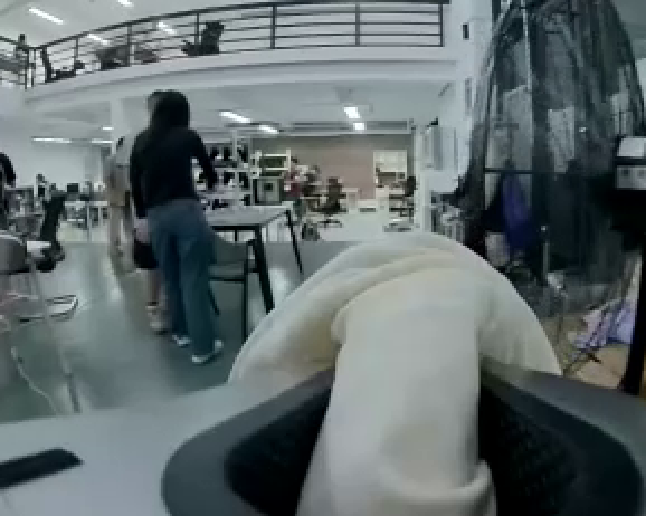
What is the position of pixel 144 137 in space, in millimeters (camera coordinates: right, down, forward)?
(-1027, -632, 1790)

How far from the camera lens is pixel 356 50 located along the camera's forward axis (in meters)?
4.295

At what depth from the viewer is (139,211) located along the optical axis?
1959 millimetres

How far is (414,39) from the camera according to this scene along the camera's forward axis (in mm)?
4300

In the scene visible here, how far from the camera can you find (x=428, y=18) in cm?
418.5

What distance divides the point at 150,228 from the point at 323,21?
437.9 cm

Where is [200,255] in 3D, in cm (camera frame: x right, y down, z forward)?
(-69.8, -0.2, 195.2)

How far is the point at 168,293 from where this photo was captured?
203.9 cm

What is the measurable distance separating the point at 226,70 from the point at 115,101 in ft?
7.363

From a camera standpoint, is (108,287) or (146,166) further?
(108,287)

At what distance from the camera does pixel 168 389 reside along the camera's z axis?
178.1 cm

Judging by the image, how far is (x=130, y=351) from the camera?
218.1cm

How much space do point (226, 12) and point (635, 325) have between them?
20.920 ft

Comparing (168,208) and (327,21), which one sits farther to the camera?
(327,21)

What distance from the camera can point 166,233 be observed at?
6.121ft

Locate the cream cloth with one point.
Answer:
[399, 387]

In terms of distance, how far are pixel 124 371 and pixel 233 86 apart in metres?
4.398

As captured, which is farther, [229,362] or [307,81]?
[307,81]
